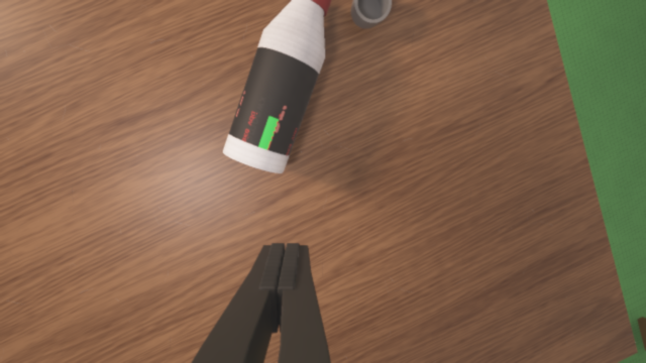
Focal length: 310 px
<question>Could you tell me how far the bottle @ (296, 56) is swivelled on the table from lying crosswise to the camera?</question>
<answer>~69°</answer>
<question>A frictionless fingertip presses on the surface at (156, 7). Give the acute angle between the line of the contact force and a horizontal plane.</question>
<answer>~90°</answer>
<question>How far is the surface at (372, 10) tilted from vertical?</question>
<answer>~90°</answer>
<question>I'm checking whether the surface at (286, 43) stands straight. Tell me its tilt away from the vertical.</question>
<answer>~80°</answer>
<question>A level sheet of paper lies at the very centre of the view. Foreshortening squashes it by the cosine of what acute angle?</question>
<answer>~12°</answer>
